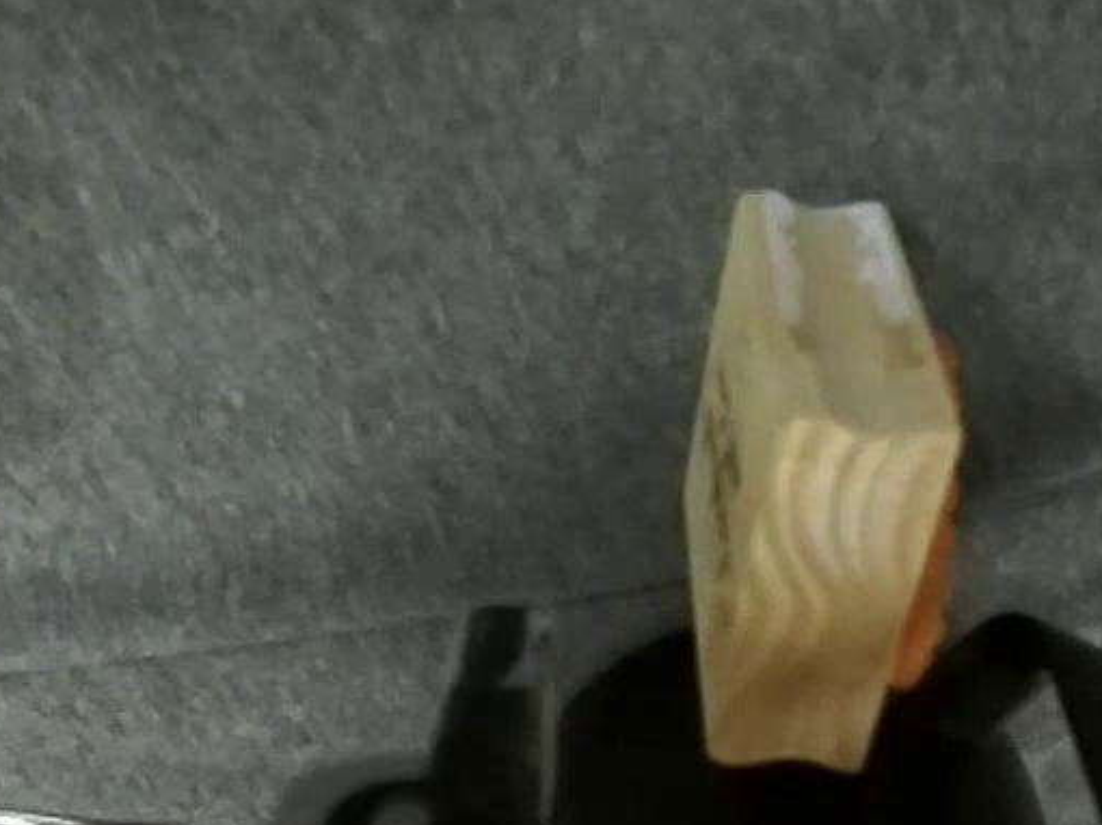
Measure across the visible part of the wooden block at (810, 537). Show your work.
True size ~ 6.6 cm
Opposite edges: (772, 761), (867, 203)
Size in the image = sqrt((867 - 772)**2 + (761 - 203)**2) = 566 px
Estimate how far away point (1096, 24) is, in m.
0.185
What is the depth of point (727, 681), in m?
0.174
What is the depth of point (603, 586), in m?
0.238
